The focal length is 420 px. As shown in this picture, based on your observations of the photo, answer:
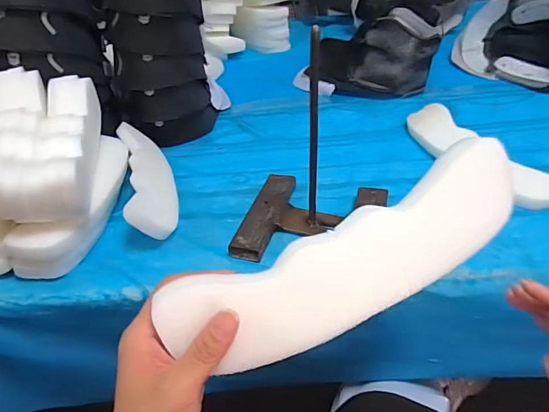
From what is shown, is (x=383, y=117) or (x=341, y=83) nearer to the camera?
(x=383, y=117)

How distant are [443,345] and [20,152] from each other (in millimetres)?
558

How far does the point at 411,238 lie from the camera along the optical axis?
300 millimetres

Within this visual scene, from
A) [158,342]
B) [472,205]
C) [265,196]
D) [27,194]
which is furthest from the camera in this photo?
[265,196]

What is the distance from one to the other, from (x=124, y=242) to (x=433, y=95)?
0.678 m

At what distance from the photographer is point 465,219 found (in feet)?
0.996

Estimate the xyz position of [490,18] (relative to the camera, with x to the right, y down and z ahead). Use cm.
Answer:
(46.4, -40.6, 95.6)

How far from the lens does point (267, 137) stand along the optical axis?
771mm

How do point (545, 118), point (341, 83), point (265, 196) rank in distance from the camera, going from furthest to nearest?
1. point (341, 83)
2. point (545, 118)
3. point (265, 196)

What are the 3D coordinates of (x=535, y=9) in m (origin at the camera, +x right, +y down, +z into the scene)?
(0.522, -0.396, 0.896)

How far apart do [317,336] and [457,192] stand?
13.6 centimetres

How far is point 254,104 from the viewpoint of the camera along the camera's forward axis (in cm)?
88.1

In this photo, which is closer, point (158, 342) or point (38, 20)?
point (158, 342)

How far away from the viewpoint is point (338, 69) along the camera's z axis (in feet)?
2.881

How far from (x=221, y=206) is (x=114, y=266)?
0.559 ft

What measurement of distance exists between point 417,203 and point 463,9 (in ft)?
3.645

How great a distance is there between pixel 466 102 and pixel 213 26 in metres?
0.641

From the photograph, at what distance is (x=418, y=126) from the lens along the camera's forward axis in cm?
71.9

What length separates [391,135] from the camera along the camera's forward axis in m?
0.724

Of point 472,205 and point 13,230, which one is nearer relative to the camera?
point 472,205

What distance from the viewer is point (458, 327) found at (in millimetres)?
506

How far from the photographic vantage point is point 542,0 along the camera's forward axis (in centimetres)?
88.4

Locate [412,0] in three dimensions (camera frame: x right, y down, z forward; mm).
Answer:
(354, -529, 1121)
